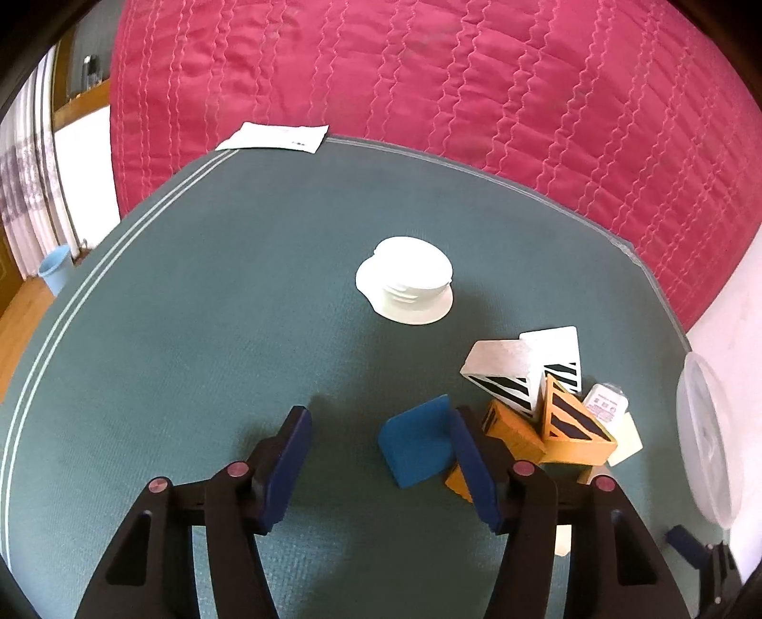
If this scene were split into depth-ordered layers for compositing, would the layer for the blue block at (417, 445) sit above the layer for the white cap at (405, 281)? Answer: yes
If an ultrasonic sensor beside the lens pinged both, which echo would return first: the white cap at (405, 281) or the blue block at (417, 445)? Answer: the blue block
